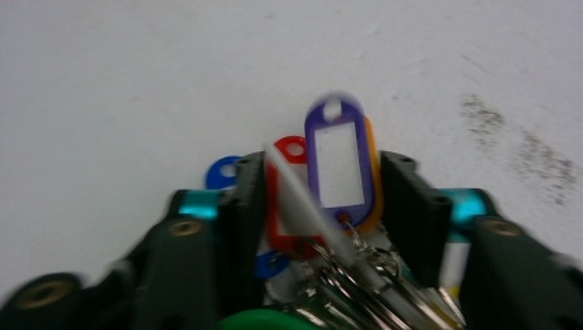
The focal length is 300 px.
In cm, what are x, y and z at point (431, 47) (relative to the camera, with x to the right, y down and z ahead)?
(6.8, -5.7, 14.5)

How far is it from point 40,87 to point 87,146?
47mm

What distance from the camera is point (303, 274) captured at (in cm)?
8.7

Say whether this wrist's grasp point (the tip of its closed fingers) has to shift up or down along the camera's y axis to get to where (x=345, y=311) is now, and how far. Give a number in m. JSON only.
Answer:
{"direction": "down", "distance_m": 0.032}

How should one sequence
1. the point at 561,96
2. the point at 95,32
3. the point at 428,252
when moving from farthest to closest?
the point at 95,32 → the point at 561,96 → the point at 428,252

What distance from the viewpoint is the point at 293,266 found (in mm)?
89

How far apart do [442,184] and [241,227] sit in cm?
8.3

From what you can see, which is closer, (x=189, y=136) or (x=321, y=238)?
(x=321, y=238)

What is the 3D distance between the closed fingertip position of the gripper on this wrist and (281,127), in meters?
0.03

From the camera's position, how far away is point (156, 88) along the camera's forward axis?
13.9cm

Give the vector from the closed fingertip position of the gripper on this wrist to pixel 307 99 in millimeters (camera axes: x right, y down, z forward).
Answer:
(-2, -36, 22)

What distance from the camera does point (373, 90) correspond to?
0.444 ft

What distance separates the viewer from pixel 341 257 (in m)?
0.08

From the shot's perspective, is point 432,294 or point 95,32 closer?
point 432,294

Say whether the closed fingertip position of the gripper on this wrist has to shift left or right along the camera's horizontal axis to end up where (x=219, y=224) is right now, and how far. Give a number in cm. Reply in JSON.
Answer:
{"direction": "left", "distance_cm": 2.6}

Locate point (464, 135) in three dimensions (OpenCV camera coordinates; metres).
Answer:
(0.072, -0.012, 0.124)

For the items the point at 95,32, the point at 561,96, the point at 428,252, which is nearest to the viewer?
the point at 428,252

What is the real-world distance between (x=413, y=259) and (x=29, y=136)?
15.9 cm

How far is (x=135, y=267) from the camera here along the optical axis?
6.2 centimetres

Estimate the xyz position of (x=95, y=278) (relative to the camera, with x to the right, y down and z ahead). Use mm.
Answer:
(-68, 40, 103)

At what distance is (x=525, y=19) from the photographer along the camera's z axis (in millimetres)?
151

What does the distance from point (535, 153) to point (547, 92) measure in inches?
1.33

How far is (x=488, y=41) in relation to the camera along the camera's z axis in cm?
14.5

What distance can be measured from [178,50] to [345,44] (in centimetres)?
8.4

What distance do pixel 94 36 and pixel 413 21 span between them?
167 millimetres

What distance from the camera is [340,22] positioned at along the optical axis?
15.5 centimetres
